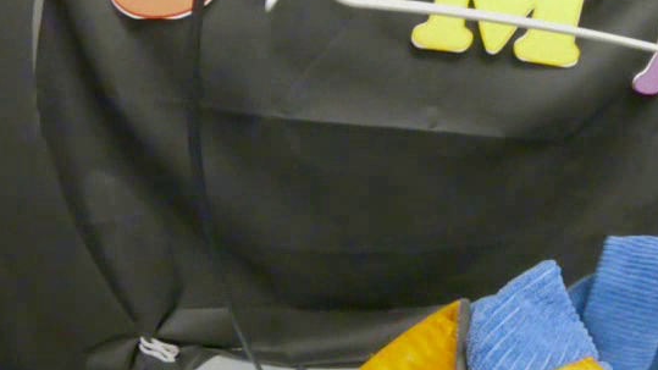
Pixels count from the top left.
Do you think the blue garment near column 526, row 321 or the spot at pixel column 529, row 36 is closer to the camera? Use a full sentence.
Between the blue garment near column 526, row 321 and the spot at pixel column 529, row 36, the one that comes first in depth is the blue garment near column 526, row 321.

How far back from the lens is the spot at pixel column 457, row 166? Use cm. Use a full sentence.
The camera is separated from the spot at pixel column 457, row 166 by 69.6 cm.

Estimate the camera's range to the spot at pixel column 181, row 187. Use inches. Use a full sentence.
The range from the camera to the spot at pixel column 181, row 187 is 31.1 in.

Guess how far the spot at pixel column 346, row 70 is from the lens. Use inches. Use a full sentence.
The distance from the camera to the spot at pixel column 346, row 70 is 24.3 in.

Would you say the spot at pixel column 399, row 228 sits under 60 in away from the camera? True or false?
True

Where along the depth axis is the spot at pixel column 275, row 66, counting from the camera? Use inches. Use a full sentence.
The distance between the lens and the spot at pixel column 275, row 66 is 24.5 in.

